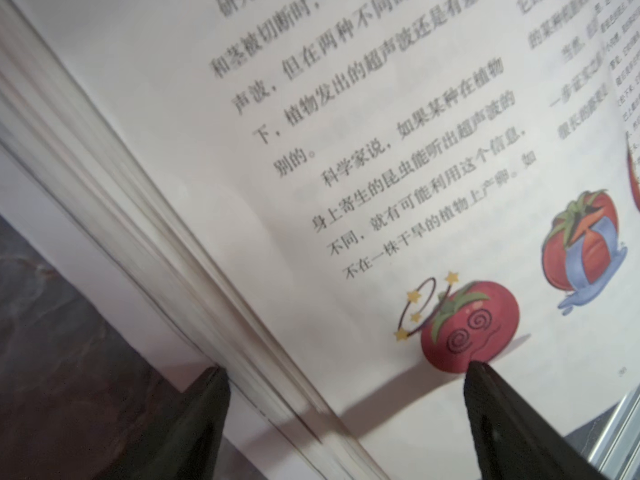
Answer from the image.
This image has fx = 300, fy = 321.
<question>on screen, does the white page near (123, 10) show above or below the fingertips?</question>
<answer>above</answer>
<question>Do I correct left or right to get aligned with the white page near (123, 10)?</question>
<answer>left</answer>
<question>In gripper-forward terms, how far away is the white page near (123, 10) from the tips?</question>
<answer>about 14 mm</answer>
